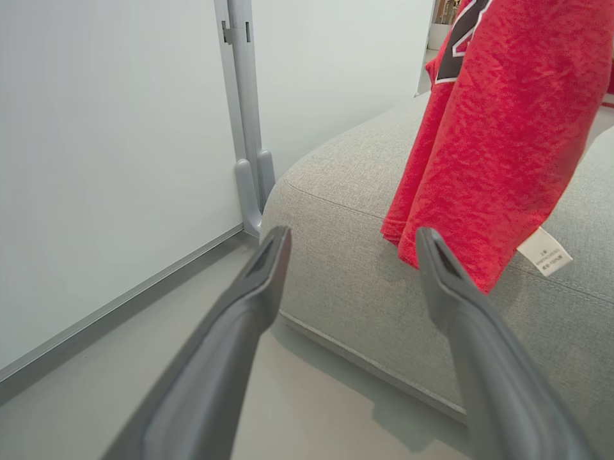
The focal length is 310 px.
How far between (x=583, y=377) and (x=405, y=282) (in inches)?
7.60

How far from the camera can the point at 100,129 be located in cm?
47.2

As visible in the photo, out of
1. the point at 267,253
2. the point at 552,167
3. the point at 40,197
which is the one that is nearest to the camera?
the point at 267,253

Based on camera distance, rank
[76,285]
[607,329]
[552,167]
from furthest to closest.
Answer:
[76,285], [607,329], [552,167]

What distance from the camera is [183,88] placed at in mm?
545

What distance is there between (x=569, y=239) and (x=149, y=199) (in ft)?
2.030

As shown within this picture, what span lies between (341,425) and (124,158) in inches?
21.08

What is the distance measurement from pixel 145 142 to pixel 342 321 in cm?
42.4

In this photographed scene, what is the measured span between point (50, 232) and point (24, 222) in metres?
0.034

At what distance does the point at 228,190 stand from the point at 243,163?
0.070 meters

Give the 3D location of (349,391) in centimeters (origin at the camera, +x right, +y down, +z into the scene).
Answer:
(7.2, 27.0, 51.8)

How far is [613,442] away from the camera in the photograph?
27.6cm

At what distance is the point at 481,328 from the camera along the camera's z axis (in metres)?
0.066

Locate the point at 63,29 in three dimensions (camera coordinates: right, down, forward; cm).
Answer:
(-30.1, -24.9, 39.3)

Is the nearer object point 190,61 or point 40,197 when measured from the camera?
point 40,197

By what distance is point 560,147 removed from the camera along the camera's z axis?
7.04 inches

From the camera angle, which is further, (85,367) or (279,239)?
(85,367)

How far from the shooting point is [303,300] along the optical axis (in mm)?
460

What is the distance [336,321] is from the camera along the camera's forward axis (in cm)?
43.7

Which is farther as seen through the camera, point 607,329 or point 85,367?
point 85,367

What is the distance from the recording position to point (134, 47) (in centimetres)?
46.3

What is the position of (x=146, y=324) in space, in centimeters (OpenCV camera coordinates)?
(-30.7, 18.2, 63.8)

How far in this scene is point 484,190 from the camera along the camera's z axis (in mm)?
206
